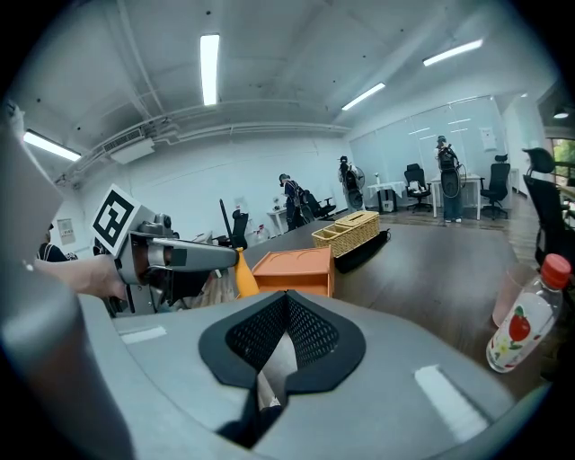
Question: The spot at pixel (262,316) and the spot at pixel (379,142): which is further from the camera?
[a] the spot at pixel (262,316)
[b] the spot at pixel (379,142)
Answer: b

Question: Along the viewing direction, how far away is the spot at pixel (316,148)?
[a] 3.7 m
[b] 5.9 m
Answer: a

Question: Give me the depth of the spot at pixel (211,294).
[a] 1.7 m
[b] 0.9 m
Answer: a

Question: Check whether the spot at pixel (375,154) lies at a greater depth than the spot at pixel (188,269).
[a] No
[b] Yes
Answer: b

